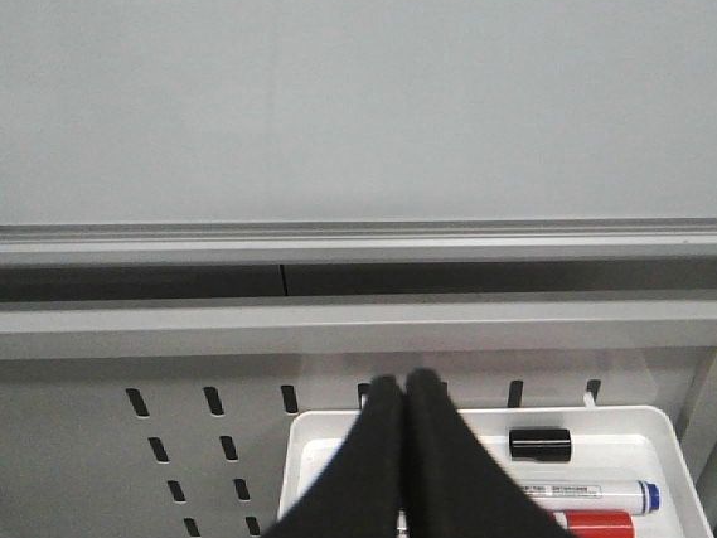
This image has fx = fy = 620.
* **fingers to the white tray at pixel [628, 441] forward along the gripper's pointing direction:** 17.5 cm
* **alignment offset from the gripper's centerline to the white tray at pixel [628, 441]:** 11.9 cm to the right and 14.1 cm down
